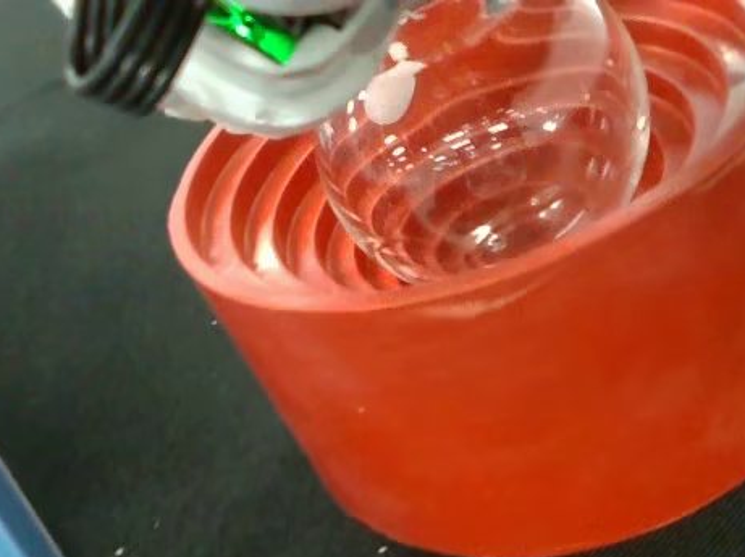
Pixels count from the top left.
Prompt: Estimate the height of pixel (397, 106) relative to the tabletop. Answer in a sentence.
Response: It's 5.3 centimetres up.

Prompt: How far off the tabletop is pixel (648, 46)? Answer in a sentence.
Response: It's 3.7 centimetres up.

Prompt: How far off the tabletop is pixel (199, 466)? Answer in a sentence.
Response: It's 0.0 centimetres up.

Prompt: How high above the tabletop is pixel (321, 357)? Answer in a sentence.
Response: Its height is 4.2 centimetres.

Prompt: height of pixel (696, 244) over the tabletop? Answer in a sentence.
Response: Its height is 4.0 centimetres.

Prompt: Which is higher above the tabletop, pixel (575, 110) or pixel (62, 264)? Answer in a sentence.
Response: It's pixel (575, 110).

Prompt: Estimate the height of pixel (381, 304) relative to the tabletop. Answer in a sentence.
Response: It's 4.9 centimetres up.

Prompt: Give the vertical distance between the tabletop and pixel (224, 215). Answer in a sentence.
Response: It's 4.4 centimetres up.

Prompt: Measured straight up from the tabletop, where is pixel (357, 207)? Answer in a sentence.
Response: It's 4.3 centimetres up.

